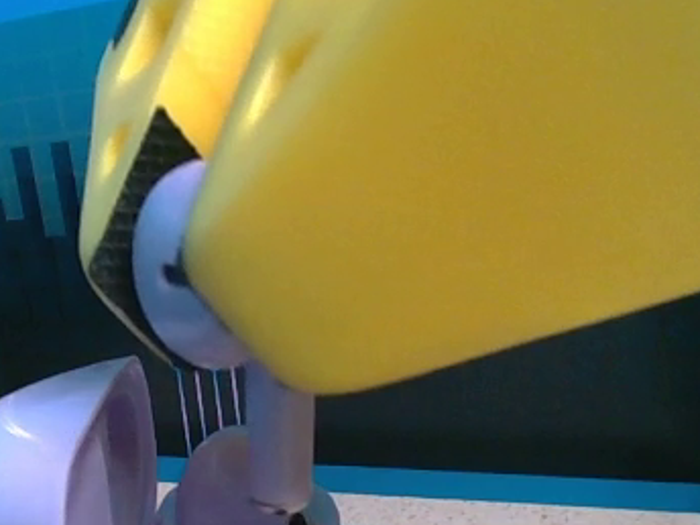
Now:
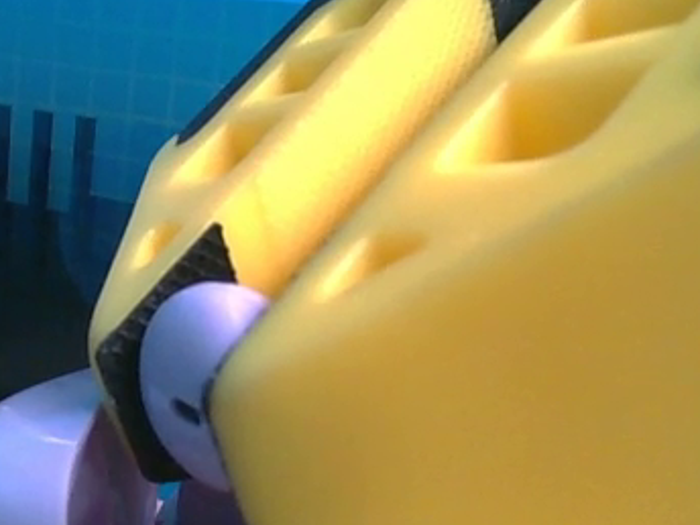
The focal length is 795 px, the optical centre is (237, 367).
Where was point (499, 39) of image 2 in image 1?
out of view
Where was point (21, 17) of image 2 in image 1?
[16, 58]
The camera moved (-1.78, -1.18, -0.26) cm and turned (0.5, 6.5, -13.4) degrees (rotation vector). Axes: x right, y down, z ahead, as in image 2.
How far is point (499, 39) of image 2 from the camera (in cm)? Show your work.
Match in image 1: out of view, so can't triangulate
Depth ≈ 8.6 cm
